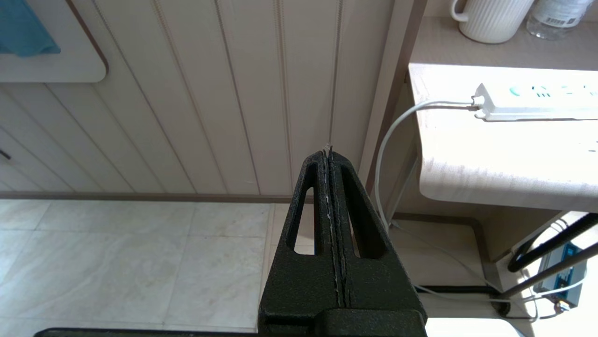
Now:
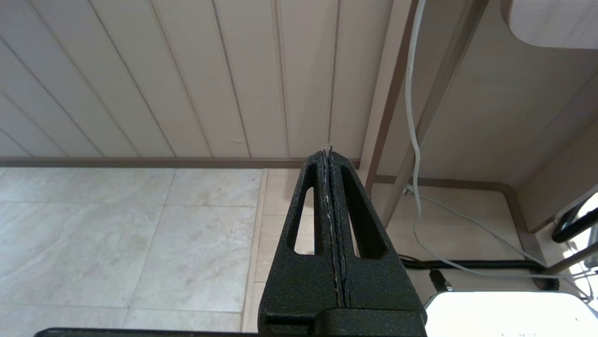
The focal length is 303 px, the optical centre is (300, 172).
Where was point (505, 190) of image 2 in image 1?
[474, 224]
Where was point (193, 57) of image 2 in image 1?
[217, 126]
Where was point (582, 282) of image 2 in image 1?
[530, 305]
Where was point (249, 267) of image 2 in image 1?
[260, 290]
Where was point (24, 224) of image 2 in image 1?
[72, 251]
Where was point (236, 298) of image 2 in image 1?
[250, 316]
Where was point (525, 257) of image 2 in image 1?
[486, 284]
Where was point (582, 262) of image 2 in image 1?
[531, 287]
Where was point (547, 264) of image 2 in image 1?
[503, 289]
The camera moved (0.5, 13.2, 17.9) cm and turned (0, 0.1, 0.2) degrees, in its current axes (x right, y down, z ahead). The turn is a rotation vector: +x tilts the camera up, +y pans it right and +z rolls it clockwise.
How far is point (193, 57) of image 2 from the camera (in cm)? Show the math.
In image 1: (217, 126)
Lens distortion: small
With the camera's turn undone = (217, 126) rotated by (0, -0.1, -0.2) degrees = (216, 126)
Disparity in y = 126 − 57 = 69 px
Pixels from centre = 126 − 172 = -46 px
Depth = (focal length × move down − pixels from centre × move ahead) / disparity = (303 × 13.2 − (-46) × 17.9) / 69 = (3999.6 − (-823.4)) / 69 = 4823 / 69 = 69.9 cm
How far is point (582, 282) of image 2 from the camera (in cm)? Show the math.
In image 1: (530, 305)
Lens distortion: small
With the camera's turn undone = (530, 305) rotated by (0, -0.1, -0.2) degrees = (530, 304)
Disparity in x = 530 − 582 = -52 px
Pixels from centre = 530 − 300 = 230 px
Depth = (focal length × move right − pixels from centre × move ahead) / disparity = (303 × 0.5 − 230 × 17.9) / (-52) = (151.5 − 4117) / (-52) = -3965.5 / (-52) = 76.3 cm
